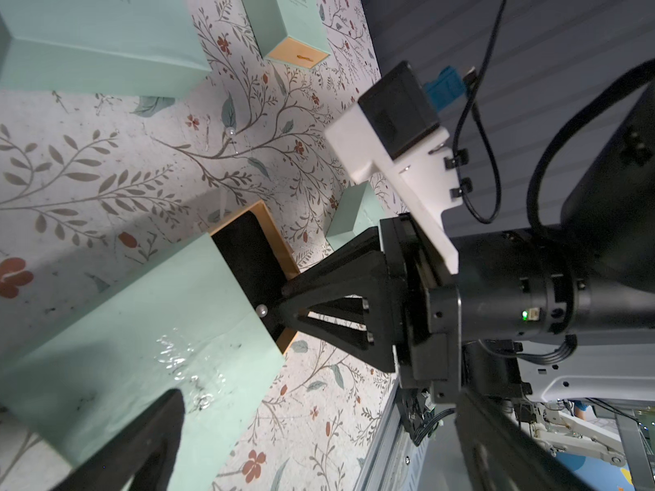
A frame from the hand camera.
(1) How long would a straight line from the spot at pixel 251,89 to the spot at pixel 165,154 be? Answer in millimetres.
Solution: 117
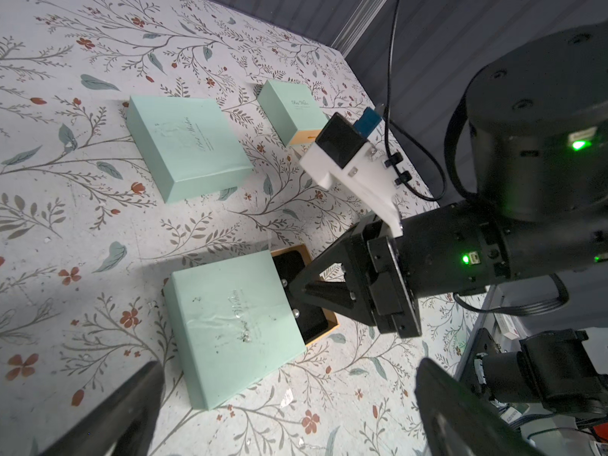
(2) How long would a straight line from the spot at pixel 545,83 to the spot at pixel 23,163 be? Answer in millimetres.
Solution: 318
